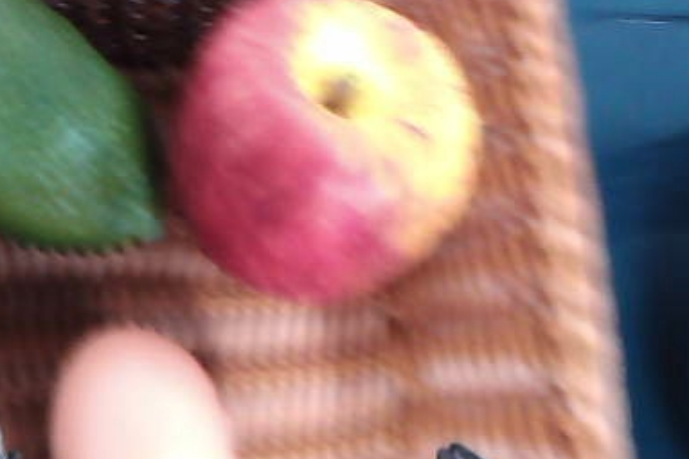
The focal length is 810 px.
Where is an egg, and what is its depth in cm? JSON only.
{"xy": [137, 429], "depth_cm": 19.0}
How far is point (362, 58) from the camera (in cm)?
18.2
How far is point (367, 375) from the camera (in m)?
0.242
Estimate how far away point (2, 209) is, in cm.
19.3
